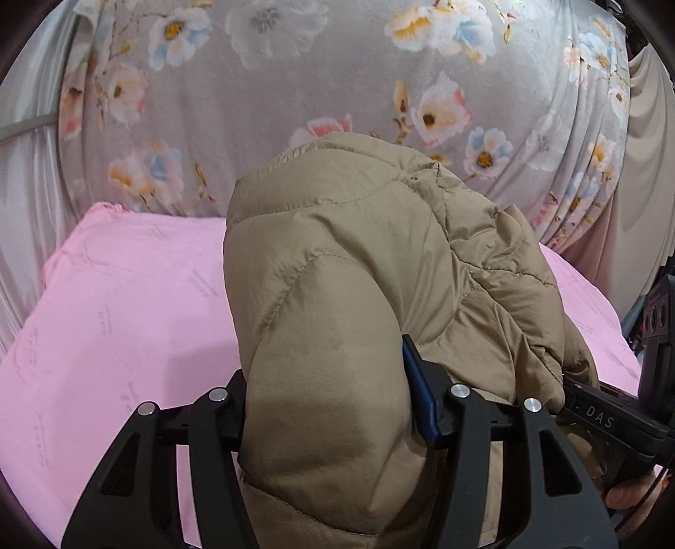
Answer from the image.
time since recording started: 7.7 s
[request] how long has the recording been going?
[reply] 7.7 seconds
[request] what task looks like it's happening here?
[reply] handling or folding a garment
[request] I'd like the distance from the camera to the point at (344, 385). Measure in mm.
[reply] Approx. 71 mm.
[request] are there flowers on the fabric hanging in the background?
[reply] yes, the hanging fabric has a floral print.
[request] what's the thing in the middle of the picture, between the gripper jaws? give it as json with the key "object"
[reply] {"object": "puffy quilted jacket"}
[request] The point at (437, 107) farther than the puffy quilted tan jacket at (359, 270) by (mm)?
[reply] Approx. 397 mm.
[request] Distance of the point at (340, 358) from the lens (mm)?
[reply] Approx. 77 mm.
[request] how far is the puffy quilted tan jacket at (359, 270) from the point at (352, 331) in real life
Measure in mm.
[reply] Approx. 29 mm.
